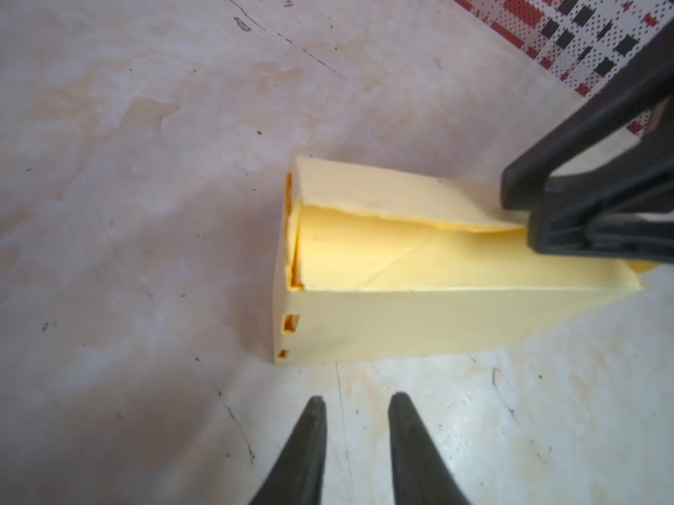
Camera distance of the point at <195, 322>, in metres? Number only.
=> 0.16
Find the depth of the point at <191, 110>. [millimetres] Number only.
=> 229
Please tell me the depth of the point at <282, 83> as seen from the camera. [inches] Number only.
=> 11
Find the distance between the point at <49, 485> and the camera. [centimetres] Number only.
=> 13
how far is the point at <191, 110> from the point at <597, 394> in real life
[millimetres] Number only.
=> 370
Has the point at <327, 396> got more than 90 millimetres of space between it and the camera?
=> yes
